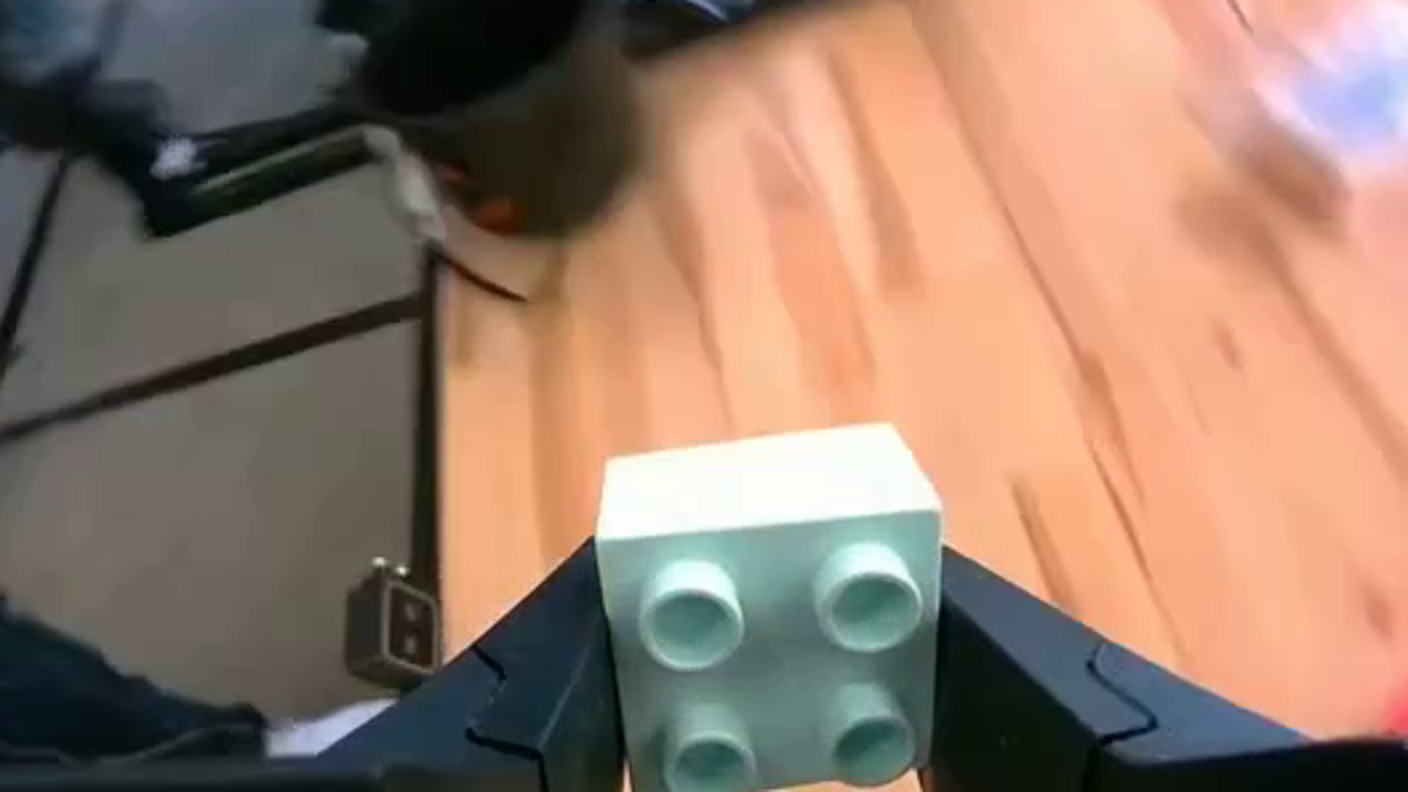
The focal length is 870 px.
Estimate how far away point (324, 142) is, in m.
0.727
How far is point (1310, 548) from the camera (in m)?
0.390
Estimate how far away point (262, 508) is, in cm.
167.4
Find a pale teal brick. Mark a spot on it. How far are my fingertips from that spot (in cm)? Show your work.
Where the fingertips would meet: at (778, 584), depth ≈ 10.9 cm
Pale teal brick: at (772, 609), depth ≈ 8.3 cm
Ahead = object depth - fingertip depth = 8.3 - 10.9 = -2.6 cm
Right of the fingertips ≈ -0.3 cm
Down from the fingertips ≈ -0.2 cm
Distance = √(ahead² + right² + down²) = √((-2.6)² + (-0.3)² + (-0.2)²) = 2.6 cm
